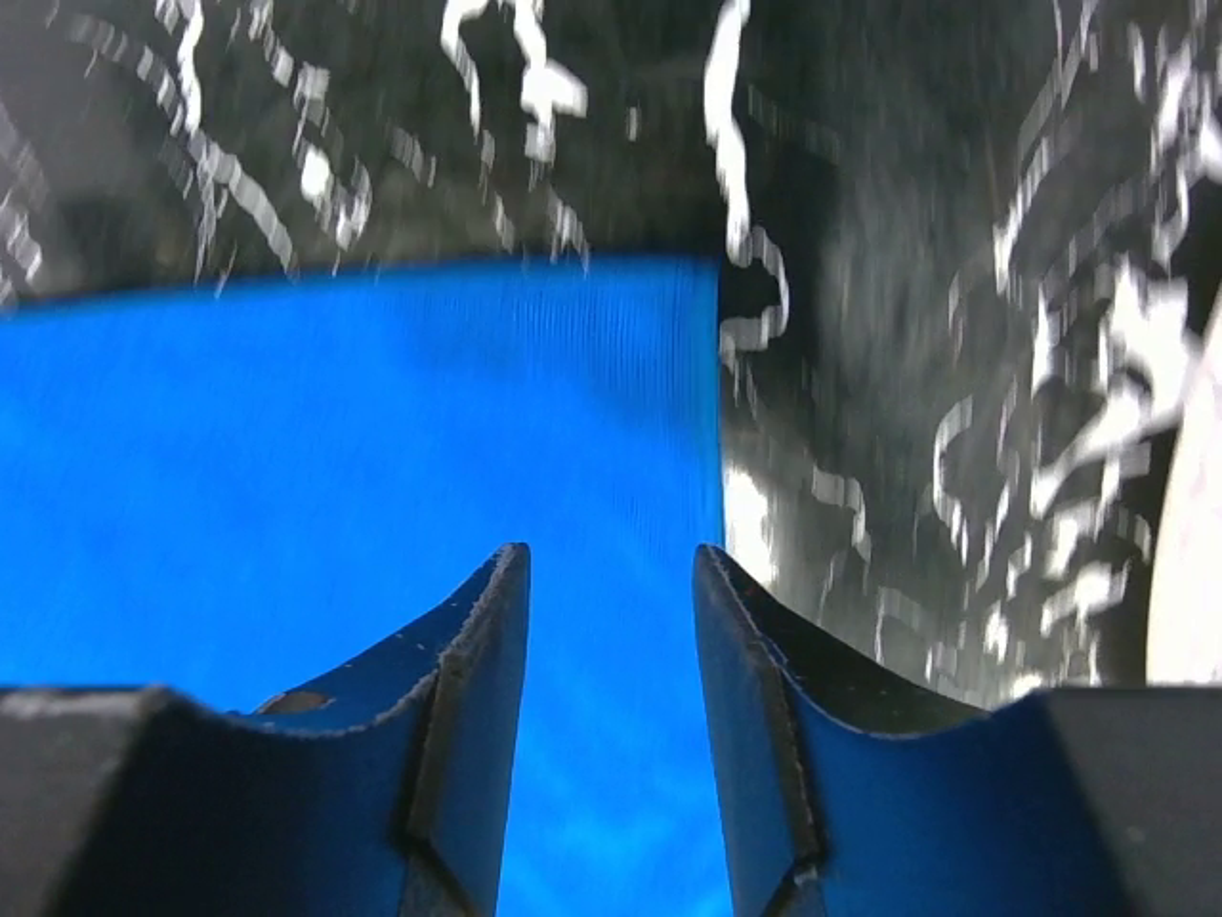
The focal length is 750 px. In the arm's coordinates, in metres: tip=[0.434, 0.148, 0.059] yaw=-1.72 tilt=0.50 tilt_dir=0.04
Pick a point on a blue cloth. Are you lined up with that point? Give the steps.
Blue cloth: at (252, 478)
Where the gripper would land: (629, 477)
Offset right in the image ≈ -0.102 m
Offset up in the image ≈ -0.003 m
Image right, in the arm's axes = (cos(yaw), sin(yaw)) = (cos(-1.72), sin(-1.72)) = (-0.149, -0.989)
Image up, in the arm's axes = (-sin(yaw), cos(yaw)) = (0.989, -0.149)
Move = offset right × image right + offset up × image up = -0.102 × (-0.149, -0.989) + (-0.003) × (0.989, -0.149) = (0.012, 0.101) m
New position = tip + move = (0.434, 0.148) + (0.012, 0.101) = (0.446, 0.249) m
Length of the move = √(0.012² + 0.101²) = 0.102 m
Lined up (within 0.02 m)? 0.102 ≥ 0.02, so no
